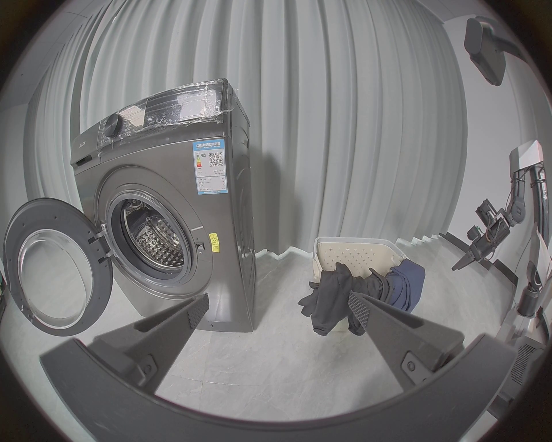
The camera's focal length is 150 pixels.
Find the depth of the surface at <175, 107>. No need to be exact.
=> 0.22 m
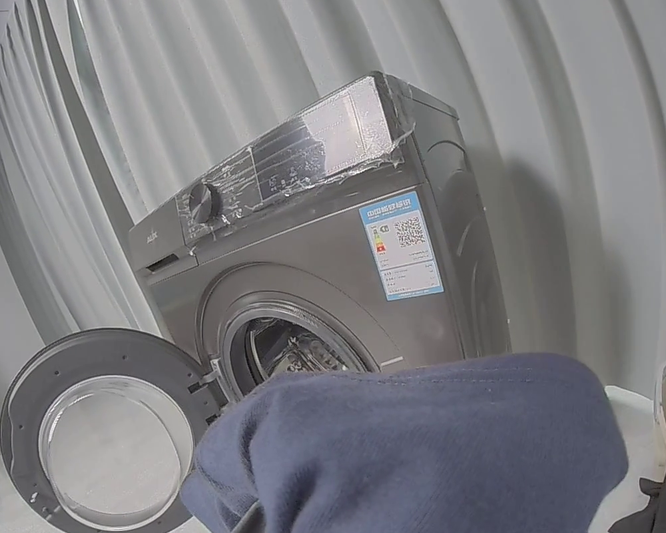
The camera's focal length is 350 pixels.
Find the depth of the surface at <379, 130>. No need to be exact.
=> 0.34 m
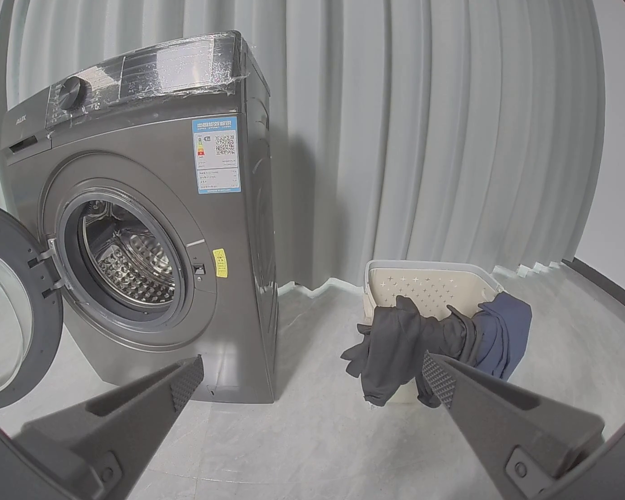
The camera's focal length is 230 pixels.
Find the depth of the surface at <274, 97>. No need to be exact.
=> 0.76 m
